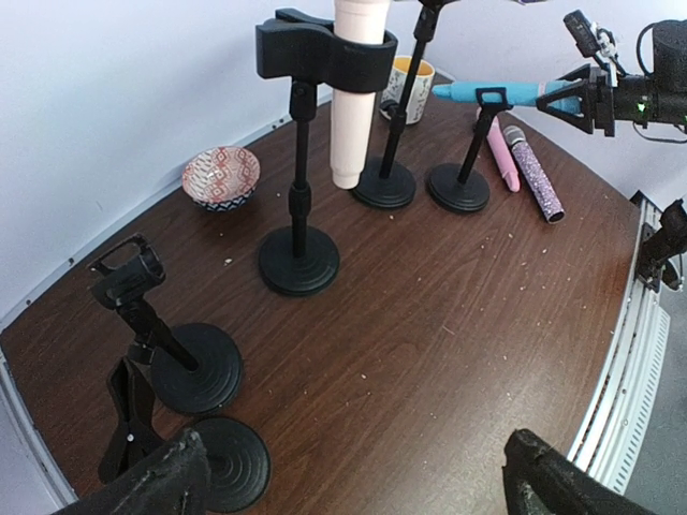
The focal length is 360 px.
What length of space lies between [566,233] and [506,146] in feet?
0.694

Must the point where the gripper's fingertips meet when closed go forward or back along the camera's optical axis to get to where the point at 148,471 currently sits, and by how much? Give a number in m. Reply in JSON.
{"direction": "back", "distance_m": 0.028}

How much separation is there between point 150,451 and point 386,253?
0.410 metres

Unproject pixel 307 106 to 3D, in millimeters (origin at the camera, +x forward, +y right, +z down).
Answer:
(267, -37, -129)

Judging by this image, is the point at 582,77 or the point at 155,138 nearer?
the point at 582,77

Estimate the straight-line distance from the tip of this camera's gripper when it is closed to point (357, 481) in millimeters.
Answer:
315

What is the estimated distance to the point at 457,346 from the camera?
45.1cm

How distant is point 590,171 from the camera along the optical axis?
2.373 ft

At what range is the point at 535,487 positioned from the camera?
7.3cm

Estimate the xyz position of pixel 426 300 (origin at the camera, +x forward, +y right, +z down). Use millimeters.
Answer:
(481, 99, 44)

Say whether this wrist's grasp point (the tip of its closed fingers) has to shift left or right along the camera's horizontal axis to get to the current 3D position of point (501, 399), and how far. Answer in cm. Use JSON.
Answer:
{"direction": "right", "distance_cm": 19.0}

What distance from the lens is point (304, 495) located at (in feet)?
1.100

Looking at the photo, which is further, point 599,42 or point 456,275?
point 456,275

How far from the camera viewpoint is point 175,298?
0.437 meters

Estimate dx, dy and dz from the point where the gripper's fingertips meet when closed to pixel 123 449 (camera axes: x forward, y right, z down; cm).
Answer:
(5.6, -12.3, 4.3)

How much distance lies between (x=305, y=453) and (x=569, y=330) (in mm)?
418

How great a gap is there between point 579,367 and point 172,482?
21.47 inches

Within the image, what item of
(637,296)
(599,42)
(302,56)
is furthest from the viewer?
(637,296)

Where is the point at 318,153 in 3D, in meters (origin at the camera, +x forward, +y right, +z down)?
(0.611, -0.062, -0.201)

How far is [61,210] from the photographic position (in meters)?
0.402

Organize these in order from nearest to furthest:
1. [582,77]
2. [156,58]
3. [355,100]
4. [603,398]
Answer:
[355,100] < [582,77] < [156,58] < [603,398]

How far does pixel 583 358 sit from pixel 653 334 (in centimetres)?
20.4

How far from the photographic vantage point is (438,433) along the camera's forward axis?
388 mm

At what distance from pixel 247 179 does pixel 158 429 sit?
374 millimetres

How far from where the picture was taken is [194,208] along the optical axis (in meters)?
0.517

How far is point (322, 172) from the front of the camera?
58.8cm

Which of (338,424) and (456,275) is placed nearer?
(338,424)
